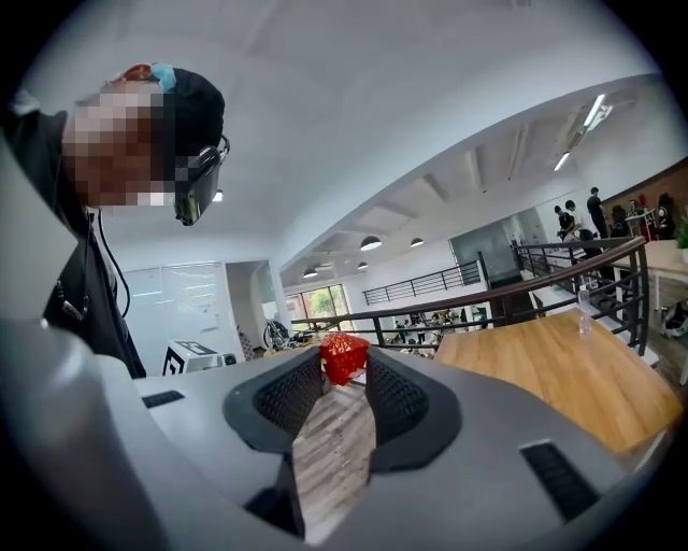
Q1. is point (488,243) further away than 2 m from cam
Yes or no?
A1. Yes

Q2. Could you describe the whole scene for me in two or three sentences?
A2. This is a wide-angle view from a gripper in a bright indoor space with white walls and ceilings. A person in dark clothing and a black cap leans in on the left, with their face blurred out. On the right are a light brown tabletop and a curved railing, with several people in the background beyond it.

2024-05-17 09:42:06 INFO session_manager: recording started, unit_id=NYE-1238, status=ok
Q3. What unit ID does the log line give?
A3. The unit ID in the log line is NYE-1238.

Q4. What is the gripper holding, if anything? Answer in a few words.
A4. A small, shiny red object.

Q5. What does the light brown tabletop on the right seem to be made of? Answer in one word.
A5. Wood

